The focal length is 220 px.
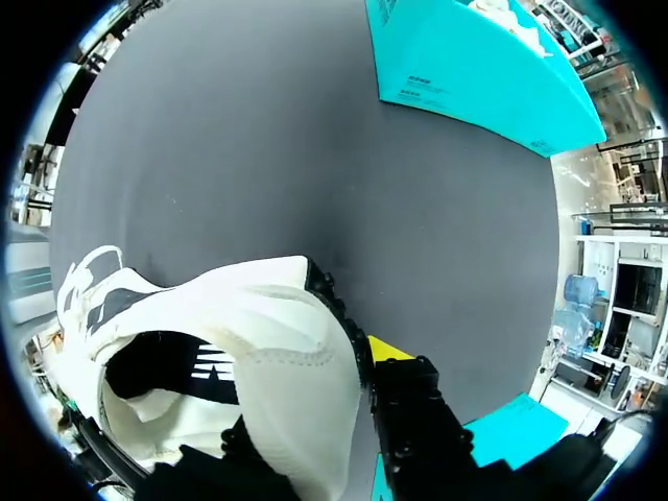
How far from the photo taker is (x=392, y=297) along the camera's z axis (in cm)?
19.6

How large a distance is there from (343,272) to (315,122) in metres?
0.141

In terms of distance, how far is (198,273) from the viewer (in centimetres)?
16.6

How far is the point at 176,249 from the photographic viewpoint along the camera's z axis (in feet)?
0.528

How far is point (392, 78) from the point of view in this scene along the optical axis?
0.146 meters

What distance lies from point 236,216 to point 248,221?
13mm

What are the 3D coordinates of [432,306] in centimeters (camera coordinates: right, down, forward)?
(8.4, 4.9, 20.4)

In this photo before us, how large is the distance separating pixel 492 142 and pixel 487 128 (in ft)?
0.061

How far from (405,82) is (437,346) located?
26.3cm

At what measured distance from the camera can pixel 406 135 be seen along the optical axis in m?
0.188

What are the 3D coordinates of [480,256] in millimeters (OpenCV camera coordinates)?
(145, -1, 210)

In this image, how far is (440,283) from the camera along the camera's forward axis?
204 millimetres

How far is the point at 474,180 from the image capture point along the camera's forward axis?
0.666ft

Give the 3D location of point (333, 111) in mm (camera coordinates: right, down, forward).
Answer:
(-14, -139, 175)

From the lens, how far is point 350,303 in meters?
0.190

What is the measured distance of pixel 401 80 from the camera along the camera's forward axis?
0.144 meters

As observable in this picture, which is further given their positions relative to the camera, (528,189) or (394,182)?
(528,189)

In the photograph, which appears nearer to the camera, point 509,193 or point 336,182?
point 336,182

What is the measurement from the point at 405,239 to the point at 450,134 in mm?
134

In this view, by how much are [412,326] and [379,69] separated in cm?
27.1

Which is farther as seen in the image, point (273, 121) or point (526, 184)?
point (526, 184)
